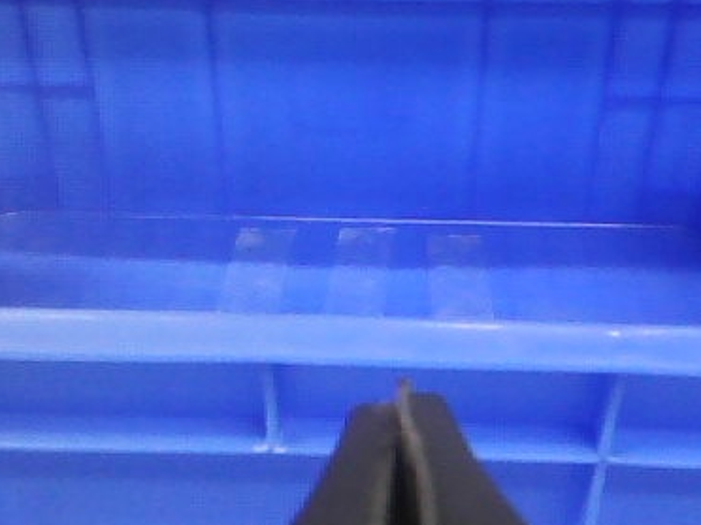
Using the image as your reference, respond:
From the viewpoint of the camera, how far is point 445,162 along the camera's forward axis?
1.635 feet

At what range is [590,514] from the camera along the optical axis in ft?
0.663

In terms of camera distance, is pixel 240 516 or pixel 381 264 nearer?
pixel 240 516

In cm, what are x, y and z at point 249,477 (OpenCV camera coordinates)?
(-2.2, 4.6, 20.4)

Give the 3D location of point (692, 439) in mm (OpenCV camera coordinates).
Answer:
(70, 36, 192)

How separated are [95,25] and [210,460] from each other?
0.322 meters

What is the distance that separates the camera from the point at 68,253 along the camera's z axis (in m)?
0.493

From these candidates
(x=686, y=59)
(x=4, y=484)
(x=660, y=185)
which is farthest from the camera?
(x=660, y=185)

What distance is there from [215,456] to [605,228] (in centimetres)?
36.3

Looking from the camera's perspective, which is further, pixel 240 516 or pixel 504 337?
pixel 240 516

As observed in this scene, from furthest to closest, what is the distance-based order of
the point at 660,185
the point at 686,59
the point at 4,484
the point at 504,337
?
the point at 660,185 > the point at 686,59 > the point at 4,484 > the point at 504,337

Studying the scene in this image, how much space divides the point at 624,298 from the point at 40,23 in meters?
0.323

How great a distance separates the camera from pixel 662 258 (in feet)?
1.615

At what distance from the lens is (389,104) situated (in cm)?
48.1

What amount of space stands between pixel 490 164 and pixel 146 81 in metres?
0.187

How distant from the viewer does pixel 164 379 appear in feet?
0.619

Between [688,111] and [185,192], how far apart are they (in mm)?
273

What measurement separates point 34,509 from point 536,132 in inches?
13.59

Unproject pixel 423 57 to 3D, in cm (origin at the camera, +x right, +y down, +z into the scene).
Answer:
(3.7, -10.4, 46.6)

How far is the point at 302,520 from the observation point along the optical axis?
8.7 cm

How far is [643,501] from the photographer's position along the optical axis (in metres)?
0.203

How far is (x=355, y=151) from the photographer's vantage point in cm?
49.6

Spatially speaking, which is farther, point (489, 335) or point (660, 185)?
point (660, 185)
